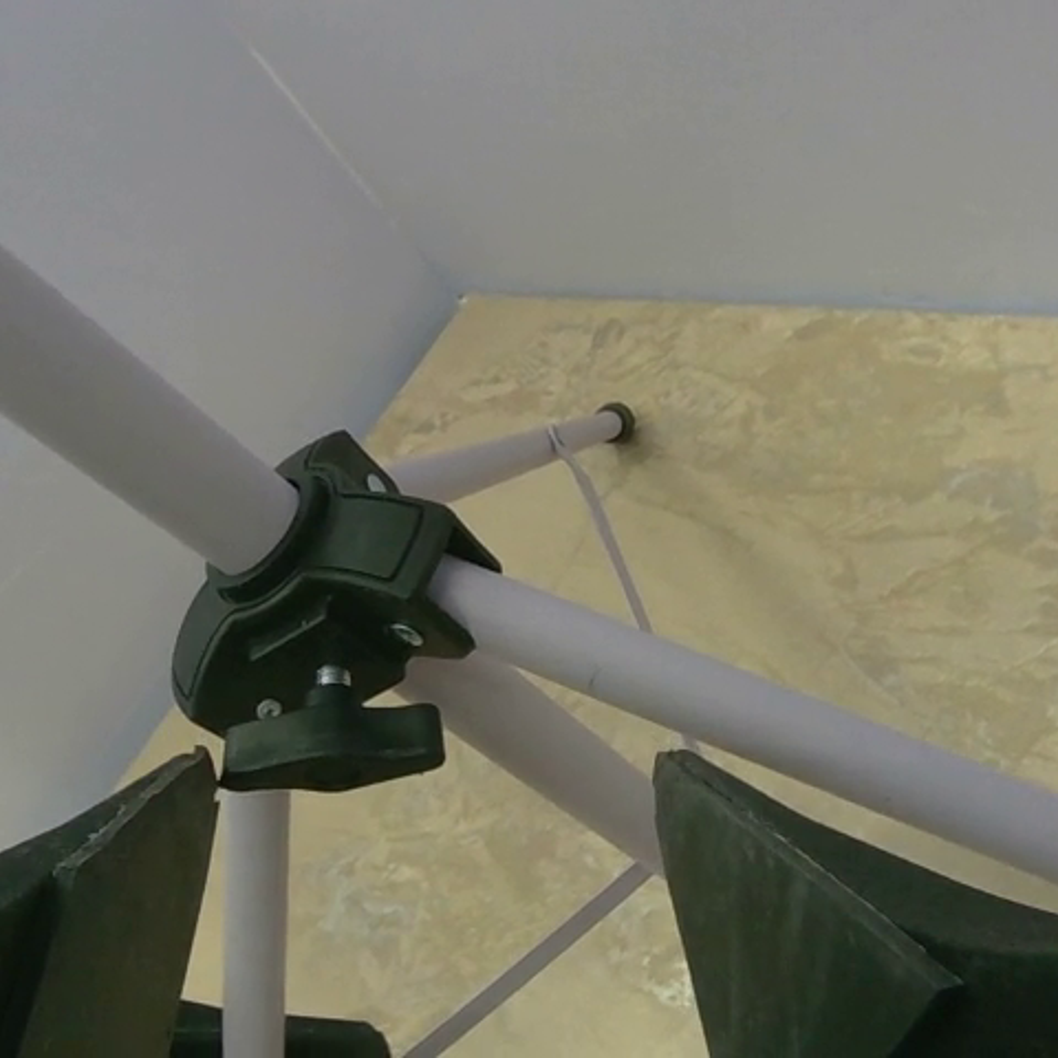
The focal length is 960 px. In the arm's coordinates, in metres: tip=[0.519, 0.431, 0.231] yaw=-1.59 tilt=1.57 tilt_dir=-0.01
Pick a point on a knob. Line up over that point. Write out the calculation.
Knob: at (329, 748)
Going straight down, the gripper lands: below the image
Error right in the image: about -0.014 m
Error up in the image: about 0.007 m
Image right, in the arm's axes = (cos(yaw), sin(yaw)) = (cos(-1.59), sin(-1.59)) = (-0.019, -1.000)
Image up, in the arm's axes = (-sin(yaw), cos(yaw)) = (1.000, -0.019)
Move = error right * image right + error up * image up = -0.014 * (-0.019, -1.000) + 0.007 * (1.000, -0.019) = (0.007, 0.014) m
Goal = tip + move = (0.519, 0.431) + (0.007, 0.014) = (0.526, 0.445) m
Length of the move = sqrt(0.007^2 + 0.014^2) = 0.016 m
Already lined up (within 0.02 m)? 0.016 < 0.02, so yes
